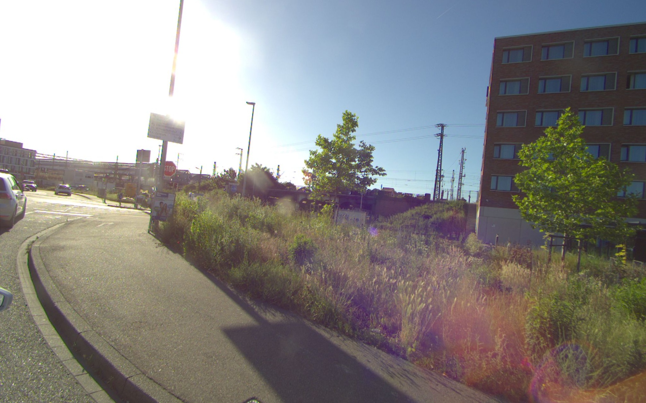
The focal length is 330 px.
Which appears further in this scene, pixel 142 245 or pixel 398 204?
pixel 398 204

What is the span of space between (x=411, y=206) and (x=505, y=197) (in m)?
18.9

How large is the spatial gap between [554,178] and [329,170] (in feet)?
33.5

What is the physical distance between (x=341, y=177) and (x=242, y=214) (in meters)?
6.16

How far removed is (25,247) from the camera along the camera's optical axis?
703 cm

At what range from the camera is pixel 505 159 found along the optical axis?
31824 mm

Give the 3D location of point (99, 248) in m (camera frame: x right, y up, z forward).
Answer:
(-4.78, -0.77, 7.06)

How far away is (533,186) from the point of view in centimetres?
1083

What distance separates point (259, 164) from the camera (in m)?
67.7

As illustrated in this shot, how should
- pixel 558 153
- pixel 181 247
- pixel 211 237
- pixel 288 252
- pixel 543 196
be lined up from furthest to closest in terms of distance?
1. pixel 558 153
2. pixel 543 196
3. pixel 181 247
4. pixel 211 237
5. pixel 288 252

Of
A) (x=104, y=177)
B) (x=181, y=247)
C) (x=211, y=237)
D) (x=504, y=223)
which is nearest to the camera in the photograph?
(x=211, y=237)

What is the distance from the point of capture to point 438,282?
530 centimetres

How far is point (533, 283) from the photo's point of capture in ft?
23.7

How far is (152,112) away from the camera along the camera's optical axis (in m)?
10.0

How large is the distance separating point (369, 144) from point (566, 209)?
9363 mm

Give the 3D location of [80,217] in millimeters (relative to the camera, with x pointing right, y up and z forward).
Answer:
(-10629, -275, 14499)

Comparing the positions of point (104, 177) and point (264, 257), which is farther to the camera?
point (104, 177)

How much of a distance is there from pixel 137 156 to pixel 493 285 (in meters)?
36.7

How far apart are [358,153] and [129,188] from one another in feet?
202

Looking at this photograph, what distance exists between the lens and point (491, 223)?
1263 inches

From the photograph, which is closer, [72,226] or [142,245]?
[142,245]

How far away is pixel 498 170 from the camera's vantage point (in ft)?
105

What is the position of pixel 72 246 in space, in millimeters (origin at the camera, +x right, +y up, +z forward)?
(-5298, -726, 6980)
